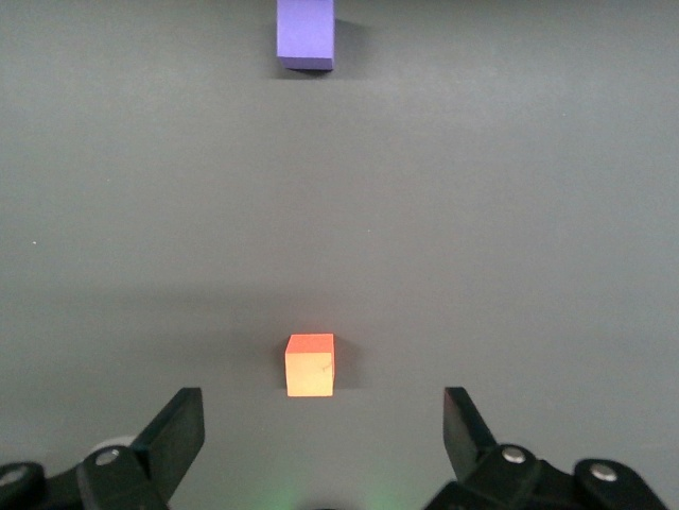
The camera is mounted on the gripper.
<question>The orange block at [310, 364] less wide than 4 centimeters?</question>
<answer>no</answer>
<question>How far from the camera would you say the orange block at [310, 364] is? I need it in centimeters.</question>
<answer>I'd estimate 53.2 centimeters.</answer>
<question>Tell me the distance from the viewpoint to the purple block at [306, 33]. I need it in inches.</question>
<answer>17.6 inches, roughly.</answer>
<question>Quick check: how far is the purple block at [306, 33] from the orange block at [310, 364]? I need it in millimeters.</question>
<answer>I'd say 394 millimeters.</answer>
